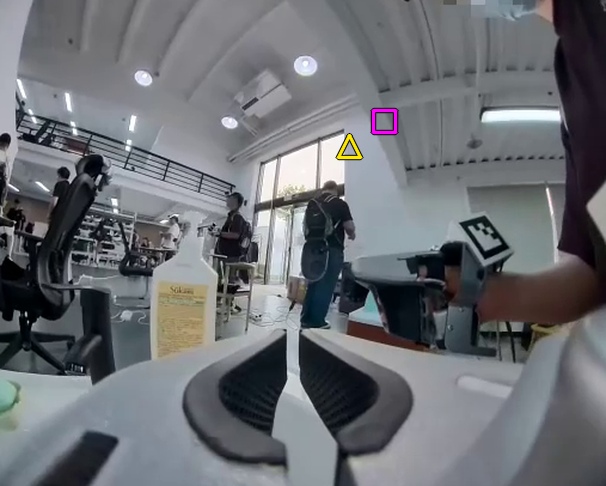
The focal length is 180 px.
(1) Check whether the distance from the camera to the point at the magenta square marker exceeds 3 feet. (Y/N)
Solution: Y
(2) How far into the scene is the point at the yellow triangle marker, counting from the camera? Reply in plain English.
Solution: Looking through the camera, the point at the yellow triangle marker is about 13.4 feet away.
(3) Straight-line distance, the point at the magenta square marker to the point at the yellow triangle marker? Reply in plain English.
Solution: The distance from the point at the magenta square marker to the point at the yellow triangle marker is 8.3 feet.
